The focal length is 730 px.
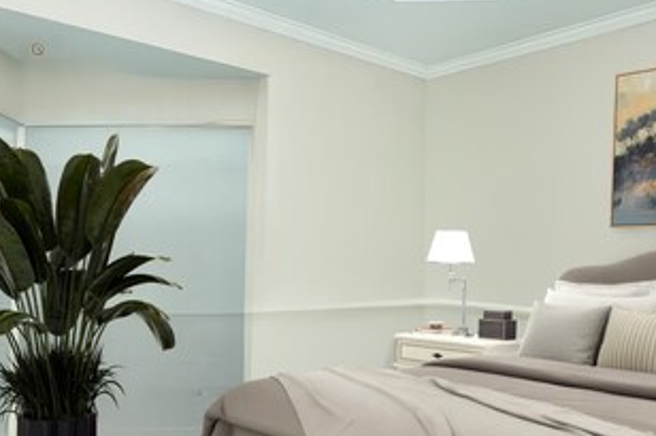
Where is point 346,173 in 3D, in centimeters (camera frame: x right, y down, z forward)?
(13, -29, 492)

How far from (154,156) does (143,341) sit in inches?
44.0

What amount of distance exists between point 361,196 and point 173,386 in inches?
67.7

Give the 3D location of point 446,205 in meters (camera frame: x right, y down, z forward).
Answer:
(0.85, -0.09, 5.21)

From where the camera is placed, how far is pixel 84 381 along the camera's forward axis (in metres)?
3.42

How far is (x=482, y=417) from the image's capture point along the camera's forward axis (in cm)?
213

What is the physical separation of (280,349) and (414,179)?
1.64 metres

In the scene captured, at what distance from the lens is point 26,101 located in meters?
4.49

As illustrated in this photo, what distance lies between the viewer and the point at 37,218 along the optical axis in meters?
3.26

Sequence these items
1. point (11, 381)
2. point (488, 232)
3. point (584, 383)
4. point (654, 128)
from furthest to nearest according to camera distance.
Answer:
point (488, 232)
point (654, 128)
point (11, 381)
point (584, 383)

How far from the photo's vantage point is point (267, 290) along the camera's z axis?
4.51 m

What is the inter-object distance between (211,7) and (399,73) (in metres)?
1.53

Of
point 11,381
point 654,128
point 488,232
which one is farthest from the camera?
point 488,232

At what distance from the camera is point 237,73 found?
456 cm

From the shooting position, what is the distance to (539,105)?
4.65 metres

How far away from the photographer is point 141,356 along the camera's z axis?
450 centimetres

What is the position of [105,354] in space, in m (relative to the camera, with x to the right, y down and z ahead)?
(-1.30, 0.82, 4.45)

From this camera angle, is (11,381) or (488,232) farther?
(488,232)

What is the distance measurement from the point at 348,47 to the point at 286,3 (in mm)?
727

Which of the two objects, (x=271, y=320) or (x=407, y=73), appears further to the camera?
(x=407, y=73)

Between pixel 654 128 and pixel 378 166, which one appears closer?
pixel 654 128

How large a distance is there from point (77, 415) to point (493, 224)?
2823mm

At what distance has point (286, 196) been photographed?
182 inches
